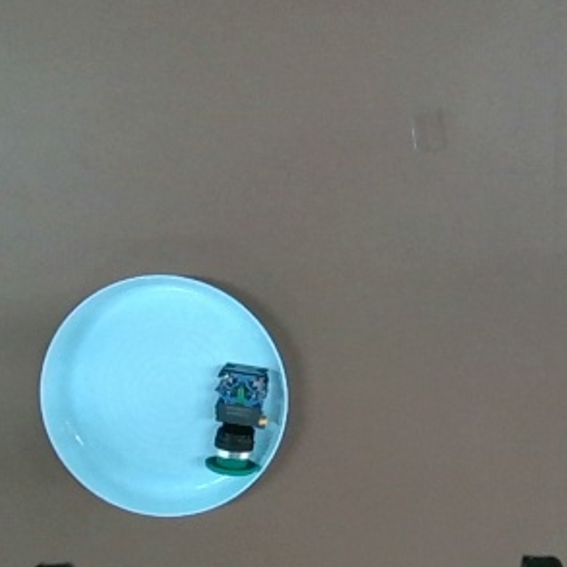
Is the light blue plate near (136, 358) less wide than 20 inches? Yes
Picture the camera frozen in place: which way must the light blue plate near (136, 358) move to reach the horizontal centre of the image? Right
